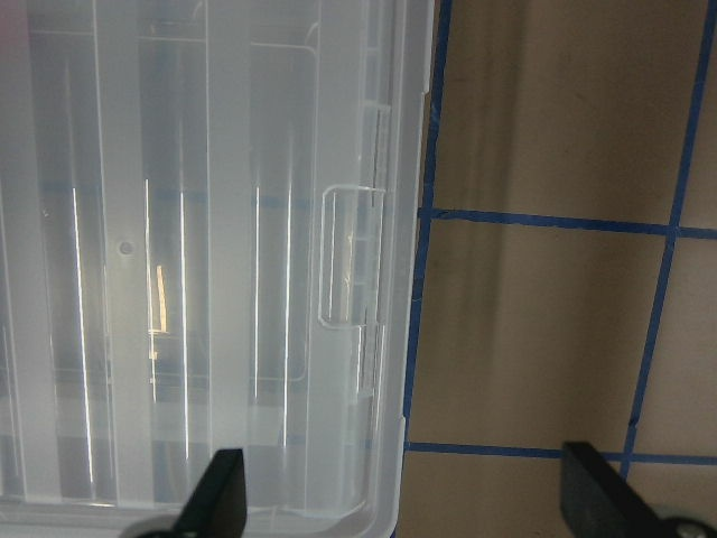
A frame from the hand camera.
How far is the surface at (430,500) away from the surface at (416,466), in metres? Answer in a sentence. The real-world distance between the surface at (430,500) and the surface at (416,466) is approximately 0.044 metres.
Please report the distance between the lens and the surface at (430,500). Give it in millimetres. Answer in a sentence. The range from the camera to the surface at (430,500) is 548 millimetres.
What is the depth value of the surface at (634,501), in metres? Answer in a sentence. The surface at (634,501) lies at roughly 0.113 metres from the camera.
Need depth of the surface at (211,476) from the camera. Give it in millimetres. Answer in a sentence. Seen from the camera, the surface at (211,476) lies at a depth of 129 millimetres.
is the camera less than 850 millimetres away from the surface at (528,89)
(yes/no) yes
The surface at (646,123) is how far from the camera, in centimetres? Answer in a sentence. The range from the camera to the surface at (646,123) is 47.2 centimetres.
